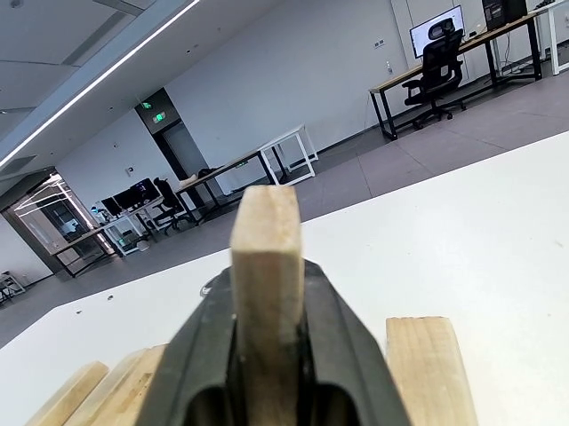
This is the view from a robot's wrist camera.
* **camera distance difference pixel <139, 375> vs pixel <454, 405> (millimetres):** 109
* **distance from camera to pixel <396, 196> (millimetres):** 396
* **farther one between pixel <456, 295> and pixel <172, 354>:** pixel <456, 295>
